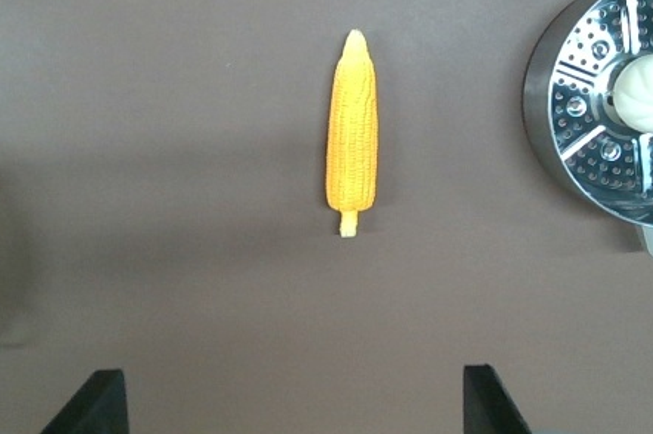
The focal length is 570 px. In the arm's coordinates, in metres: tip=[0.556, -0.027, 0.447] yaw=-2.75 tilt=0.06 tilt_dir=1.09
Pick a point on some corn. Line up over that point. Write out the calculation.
Corn: at (349, 176)
Where the gripper would land: (339, 163)
Gap right in the picture ≈ 0.010 m
Gap up in the picture ≈ -0.012 m
Picture right, in the arm's axes = (cos(yaw), sin(yaw)) = (cos(-2.75), sin(-2.75)) = (-0.924, -0.382)
Picture up, in the arm's axes = (-sin(yaw), cos(yaw)) = (0.382, -0.924)
Move = gap right · picture right + gap up · picture up = 0.010 · (-0.924, -0.382) + (-0.012) · (0.382, -0.924) = (-0.014, 0.007) m
New position = tip + move = (0.556, -0.027) + (-0.014, 0.007) = (0.542, -0.020) m
Distance to move = √((-0.014)² + 0.007²) = 0.016 m
Lined up to begin with (within 0.02 m)? 0.016 < 0.02, so yes
